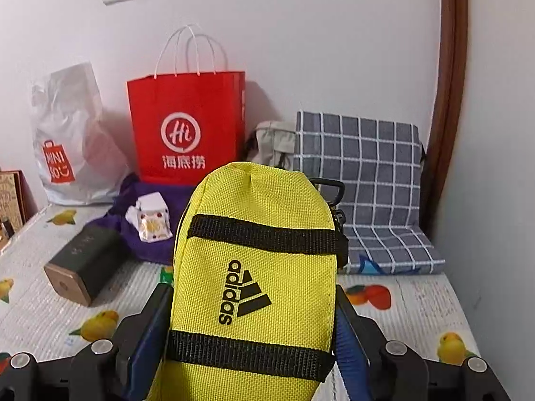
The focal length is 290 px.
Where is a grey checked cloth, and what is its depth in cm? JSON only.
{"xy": [374, 157], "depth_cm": 53.0}
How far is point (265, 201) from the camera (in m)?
0.117
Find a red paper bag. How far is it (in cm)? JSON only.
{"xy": [186, 117], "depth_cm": 56.0}
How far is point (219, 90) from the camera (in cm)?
53.1
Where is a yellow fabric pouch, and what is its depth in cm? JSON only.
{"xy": [247, 355], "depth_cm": 8.7}
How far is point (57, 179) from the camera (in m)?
0.567
